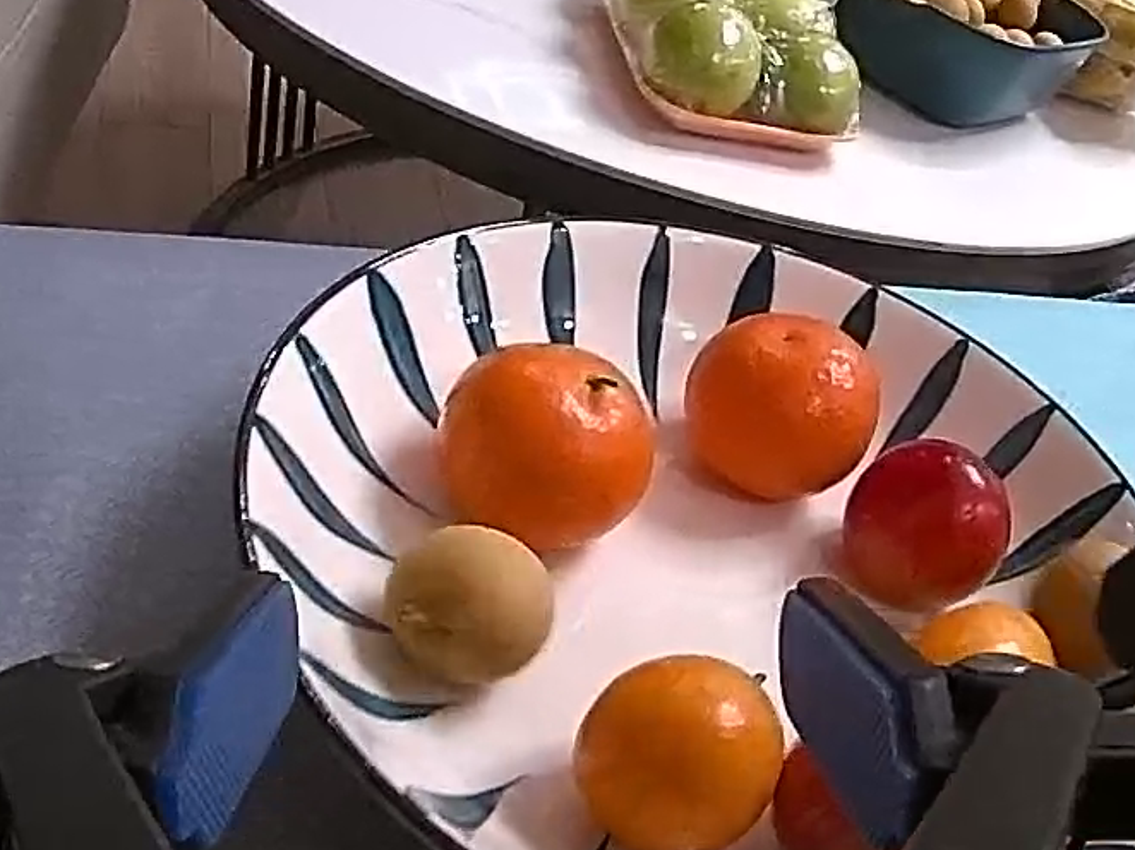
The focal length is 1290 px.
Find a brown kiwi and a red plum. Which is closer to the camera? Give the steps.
Brown kiwi: pixel (472, 602), depth ≈ 19.8 cm
Red plum: pixel (923, 521), depth ≈ 23.6 cm
Comparison: 19.8 < 23.6
Closer to the camera: brown kiwi
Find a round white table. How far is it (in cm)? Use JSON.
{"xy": [462, 47], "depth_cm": 69.1}
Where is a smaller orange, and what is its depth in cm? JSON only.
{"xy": [678, 751], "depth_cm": 17.8}
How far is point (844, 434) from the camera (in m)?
0.252
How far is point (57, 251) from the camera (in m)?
0.285
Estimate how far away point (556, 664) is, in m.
0.220
